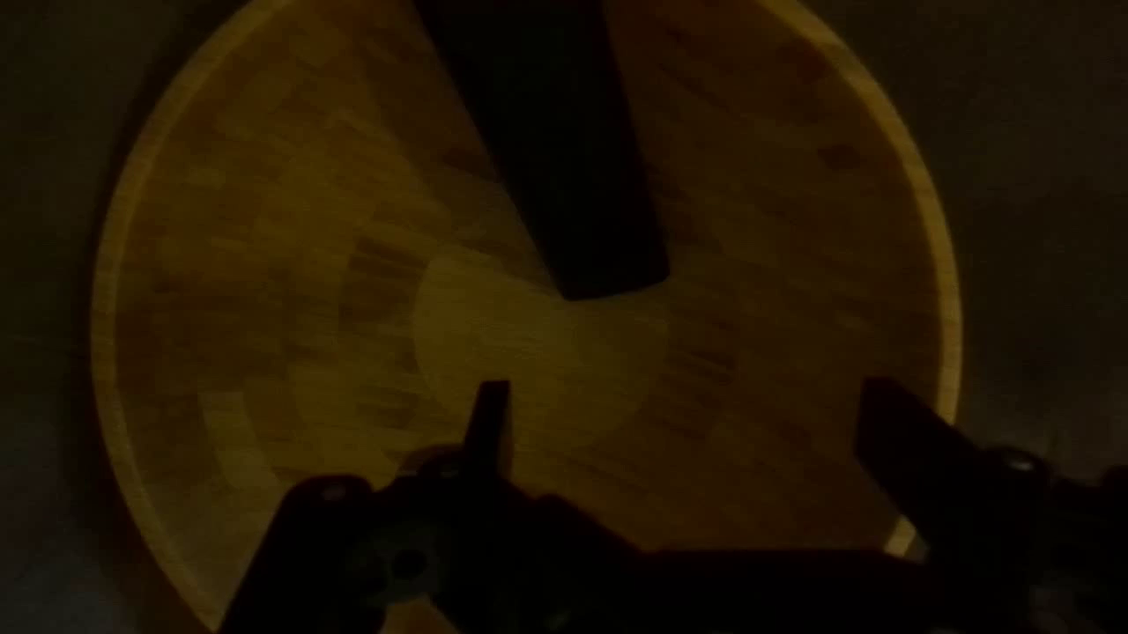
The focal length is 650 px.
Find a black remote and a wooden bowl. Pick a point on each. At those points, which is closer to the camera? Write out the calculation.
Black remote: at (564, 158), depth ≈ 25.5 cm
Wooden bowl: at (520, 353), depth ≈ 33.3 cm
Depths: 25.5 < 33.3
Closer to the camera: black remote
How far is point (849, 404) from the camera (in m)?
0.258
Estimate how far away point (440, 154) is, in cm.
29.5
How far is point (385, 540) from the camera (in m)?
0.110
